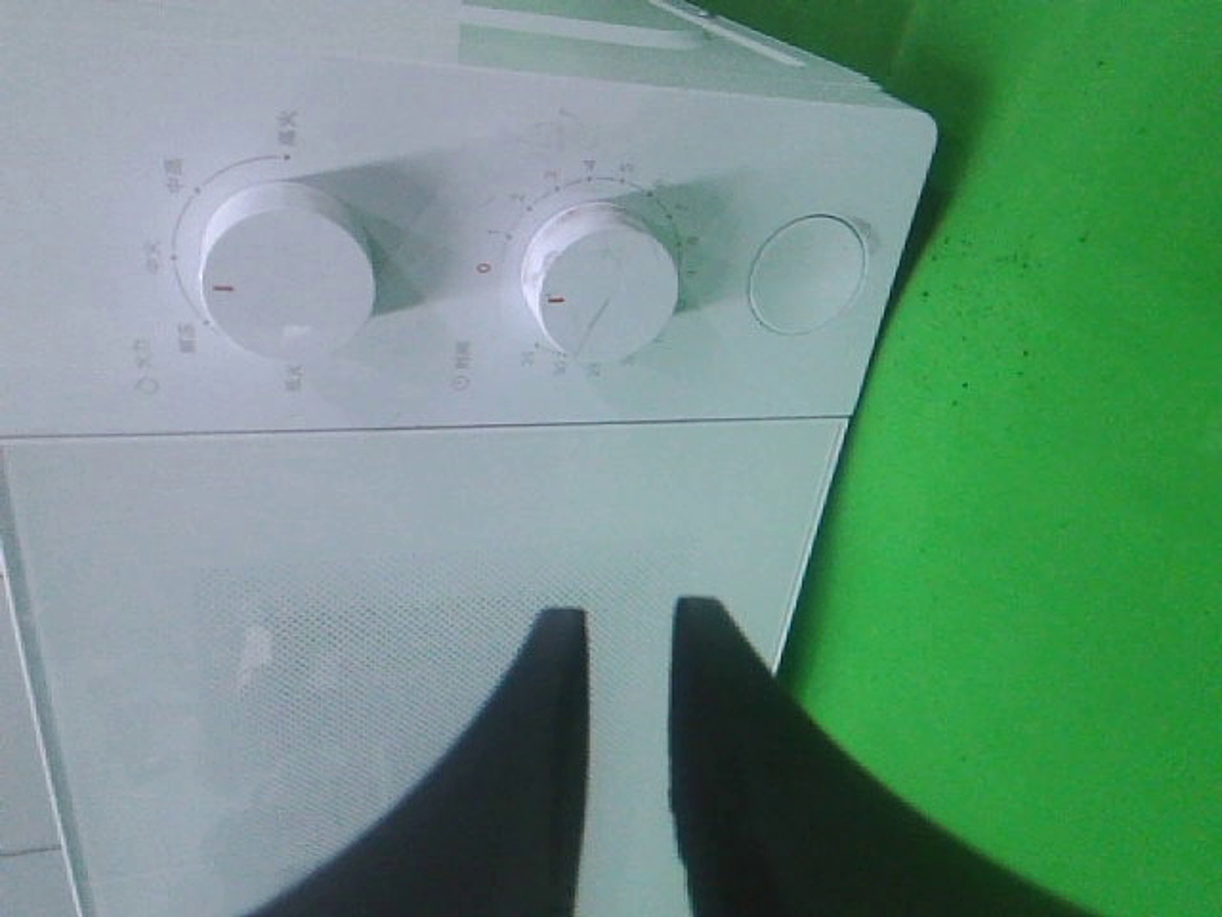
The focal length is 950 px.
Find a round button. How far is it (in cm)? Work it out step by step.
Pixel: (808, 276)
Edges: (752, 306), (862, 240)
Apparent span = √((862 - 752)² + (306 - 240)²) = 128 px
Actual span ≈ 3.4 cm
Depth = focal length × actual span / apparent span = 950 × 3.4 / 128 = 25.2 cm
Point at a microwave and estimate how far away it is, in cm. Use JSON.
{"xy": [419, 574], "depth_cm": 28.7}
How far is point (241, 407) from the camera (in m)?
0.24
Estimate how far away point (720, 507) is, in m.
0.30
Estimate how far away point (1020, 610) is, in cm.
23.2
